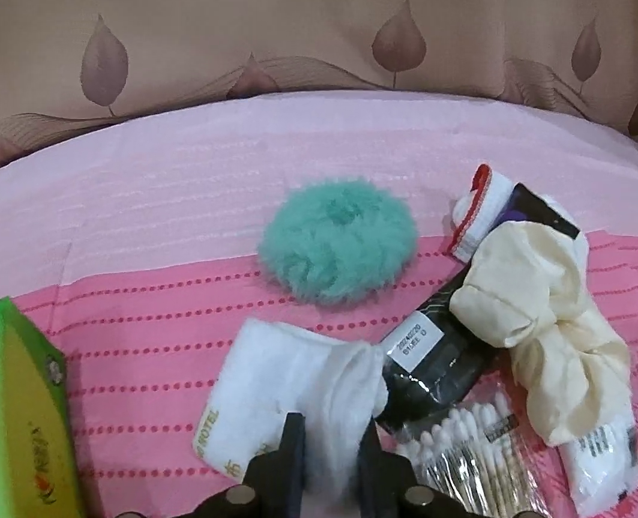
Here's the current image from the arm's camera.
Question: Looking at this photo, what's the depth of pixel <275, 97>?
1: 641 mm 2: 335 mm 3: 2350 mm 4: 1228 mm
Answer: 2

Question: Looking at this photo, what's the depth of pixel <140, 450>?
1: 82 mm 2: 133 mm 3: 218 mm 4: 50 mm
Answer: 2

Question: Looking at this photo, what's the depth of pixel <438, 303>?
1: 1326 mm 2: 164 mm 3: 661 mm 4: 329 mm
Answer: 2

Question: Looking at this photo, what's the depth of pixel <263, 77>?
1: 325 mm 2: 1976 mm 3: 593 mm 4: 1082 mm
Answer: 1

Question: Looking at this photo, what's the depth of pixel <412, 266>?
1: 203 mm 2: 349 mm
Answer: 1

